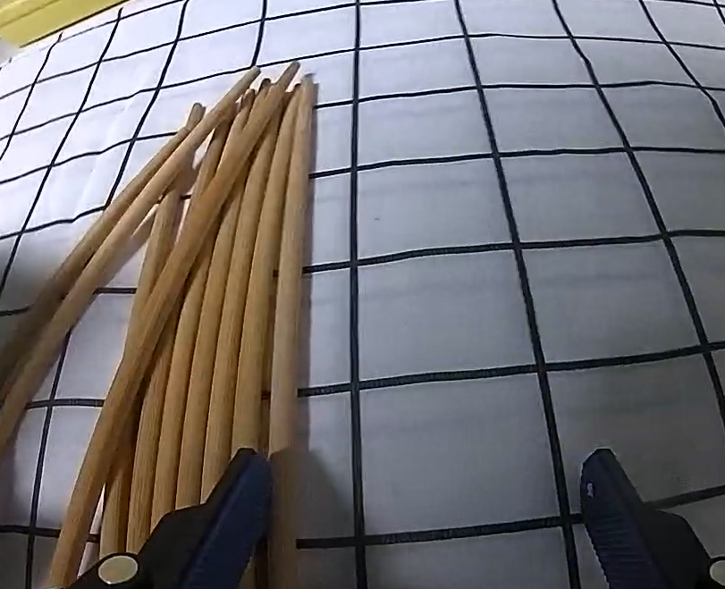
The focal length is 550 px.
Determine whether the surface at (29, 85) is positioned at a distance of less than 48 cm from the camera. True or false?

True

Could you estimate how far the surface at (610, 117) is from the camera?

The camera depth at the surface at (610, 117) is 18.2 cm.

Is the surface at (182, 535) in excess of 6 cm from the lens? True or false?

True

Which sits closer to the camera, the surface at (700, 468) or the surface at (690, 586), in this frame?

Checking the surface at (700, 468) against the surface at (690, 586), the one with less depth is the surface at (690, 586).

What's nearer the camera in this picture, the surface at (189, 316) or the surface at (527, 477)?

The surface at (189, 316) and the surface at (527, 477) differ in depth, and the closer of them is the surface at (527, 477).

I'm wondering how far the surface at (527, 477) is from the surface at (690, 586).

The direct distance between the surface at (690, 586) and the surface at (527, 477) works out to 5.7 cm.

